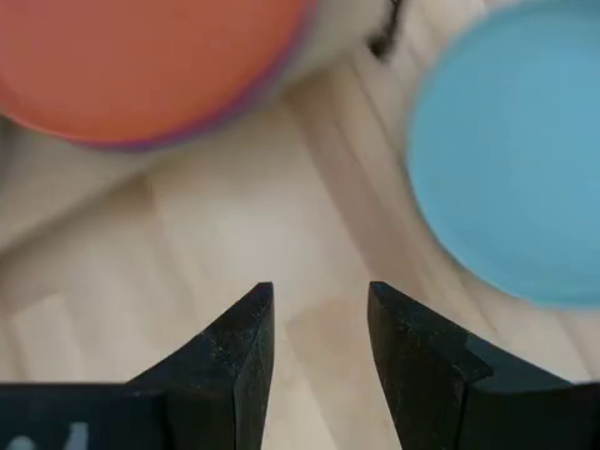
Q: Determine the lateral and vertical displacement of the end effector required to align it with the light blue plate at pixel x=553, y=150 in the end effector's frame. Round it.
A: Approximately 16 centimeters to the right and 1 centimeter up.
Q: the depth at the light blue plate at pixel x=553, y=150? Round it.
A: Roughly 26 centimeters.
